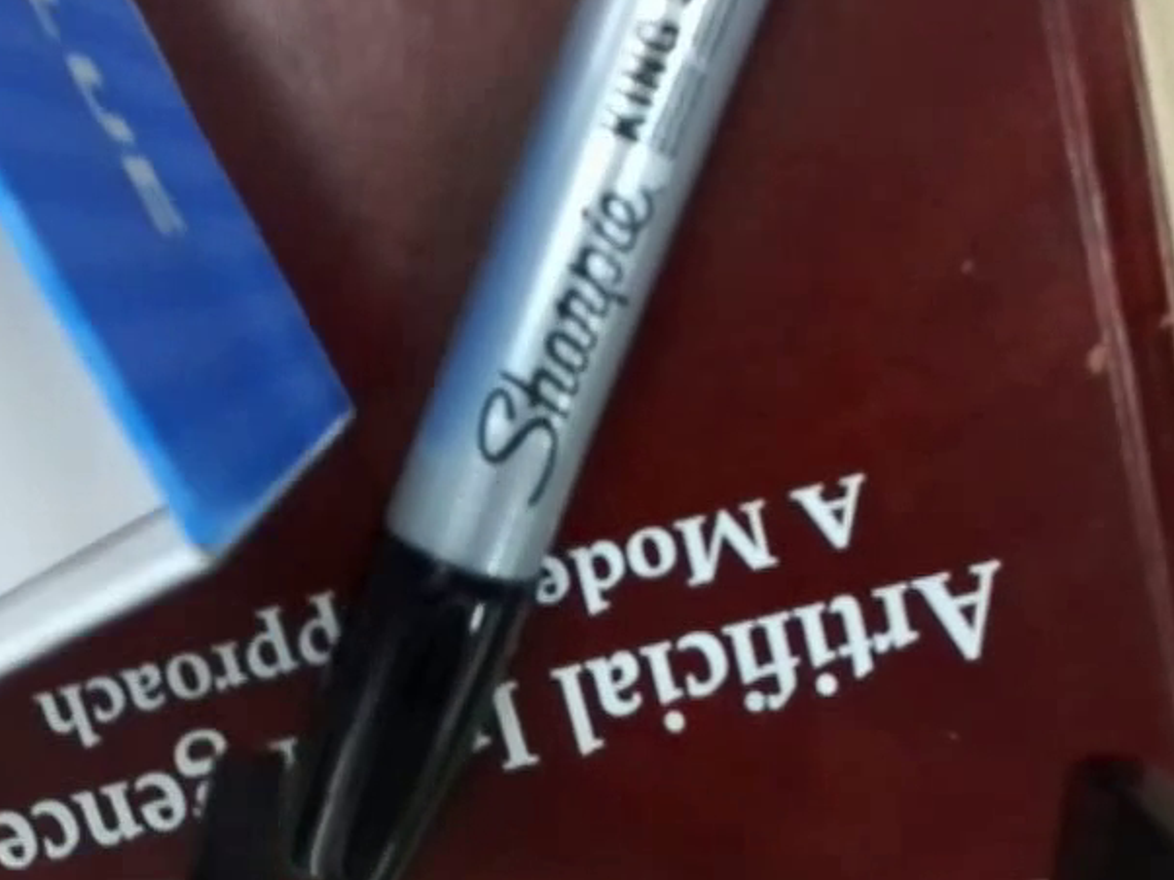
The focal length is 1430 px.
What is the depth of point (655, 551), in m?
0.194
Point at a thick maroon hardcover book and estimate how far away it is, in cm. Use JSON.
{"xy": [882, 586], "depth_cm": 19.2}
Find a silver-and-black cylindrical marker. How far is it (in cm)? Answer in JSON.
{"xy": [520, 333], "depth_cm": 16.8}
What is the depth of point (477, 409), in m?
0.171
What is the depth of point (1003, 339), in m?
0.182
